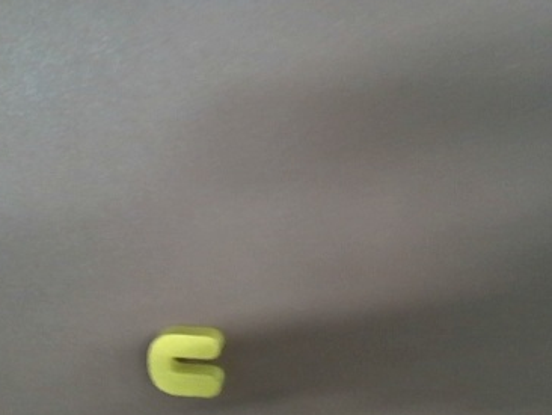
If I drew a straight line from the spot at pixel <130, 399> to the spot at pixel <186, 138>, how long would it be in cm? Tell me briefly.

They're about 9.7 centimetres apart.

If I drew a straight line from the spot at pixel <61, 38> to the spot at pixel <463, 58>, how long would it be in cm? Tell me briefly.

They're about 12.1 centimetres apart.

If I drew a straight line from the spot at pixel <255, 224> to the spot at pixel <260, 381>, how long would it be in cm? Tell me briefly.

They're about 5.6 centimetres apart.

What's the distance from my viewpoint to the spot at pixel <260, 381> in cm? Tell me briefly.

It's 20.1 centimetres away.

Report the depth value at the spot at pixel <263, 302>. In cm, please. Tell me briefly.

19.4 centimetres, roughly.

